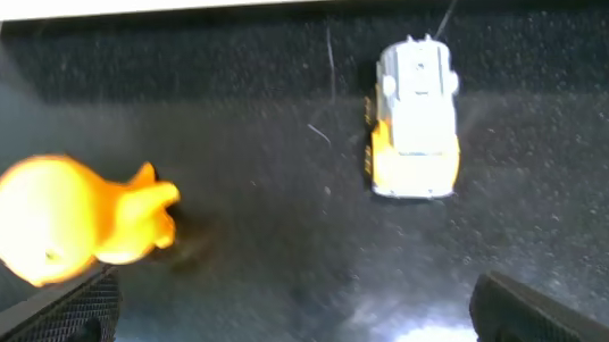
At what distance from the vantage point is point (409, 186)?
27.2 centimetres

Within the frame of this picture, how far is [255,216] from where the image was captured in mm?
310

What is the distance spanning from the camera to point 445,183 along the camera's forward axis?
0.885ft

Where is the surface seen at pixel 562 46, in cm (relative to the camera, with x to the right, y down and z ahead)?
(21.9, -10.6, 33.3)

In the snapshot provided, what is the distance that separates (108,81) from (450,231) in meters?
0.349

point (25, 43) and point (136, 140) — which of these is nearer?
point (136, 140)

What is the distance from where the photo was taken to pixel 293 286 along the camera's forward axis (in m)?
0.292

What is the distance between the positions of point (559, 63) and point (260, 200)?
0.278 m

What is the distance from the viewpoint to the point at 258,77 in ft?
1.143

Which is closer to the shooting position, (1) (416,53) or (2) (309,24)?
(1) (416,53)

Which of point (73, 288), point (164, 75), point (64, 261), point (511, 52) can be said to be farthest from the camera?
point (164, 75)

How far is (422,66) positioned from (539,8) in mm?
171

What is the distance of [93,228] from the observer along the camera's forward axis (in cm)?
20.9

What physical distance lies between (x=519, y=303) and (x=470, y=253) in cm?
22.5

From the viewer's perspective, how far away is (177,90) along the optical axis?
351 mm

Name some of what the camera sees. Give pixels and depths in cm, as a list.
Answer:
- yellow truck (415, 123): 25.1 cm
- orange toy (67, 217): 19.6 cm

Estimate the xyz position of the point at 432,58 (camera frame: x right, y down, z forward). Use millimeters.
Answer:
(86, -76, 259)

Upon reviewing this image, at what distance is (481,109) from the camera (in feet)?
1.059
